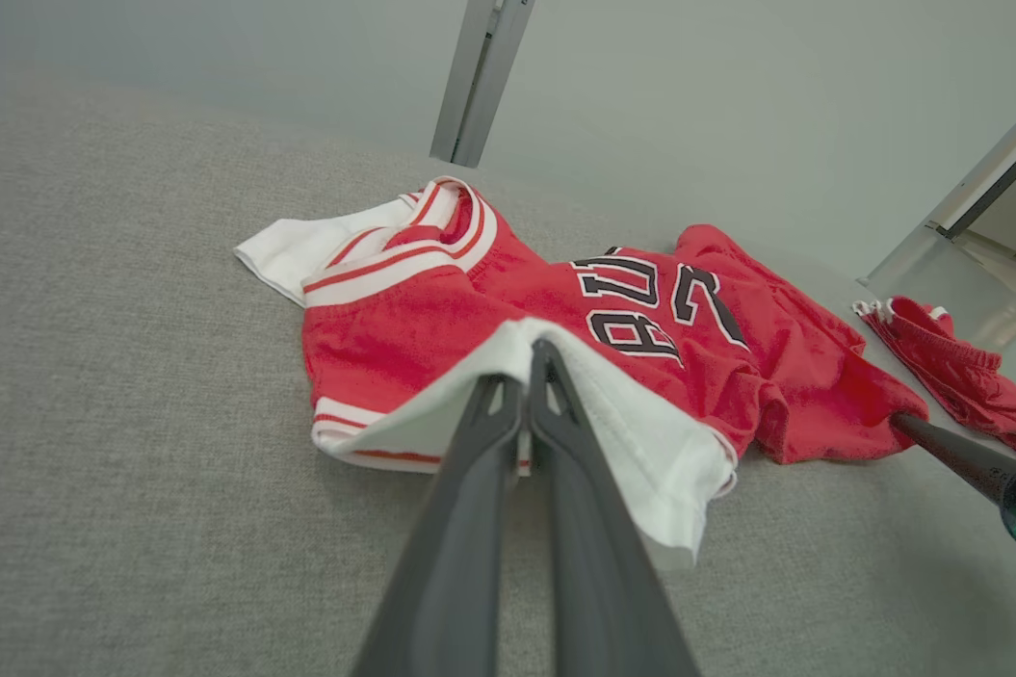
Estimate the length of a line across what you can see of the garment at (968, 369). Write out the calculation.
True size ≈ 5.4 cm
Edge pixels: (937, 399), (987, 352)
Apparent size = √((987 - 937)² + (399 - 352)²) = 69 px
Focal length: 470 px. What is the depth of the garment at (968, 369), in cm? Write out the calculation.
Depth = focal length × true size / apparent size = 470 × 5.4 / 69 = 36.8 cm
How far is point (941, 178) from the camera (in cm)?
89.4
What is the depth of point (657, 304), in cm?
26.4
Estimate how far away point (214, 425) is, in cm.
16.3
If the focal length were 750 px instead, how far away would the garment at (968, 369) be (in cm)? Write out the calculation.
Depth = focal length × true size / apparent size = 750 × 5.4 / 69 = 58.7 cm
